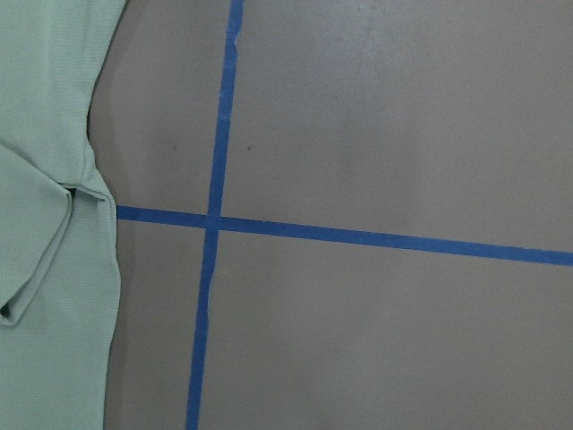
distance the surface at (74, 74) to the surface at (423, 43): 257 mm.
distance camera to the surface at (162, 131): 306 mm.
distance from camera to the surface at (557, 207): 306 mm.
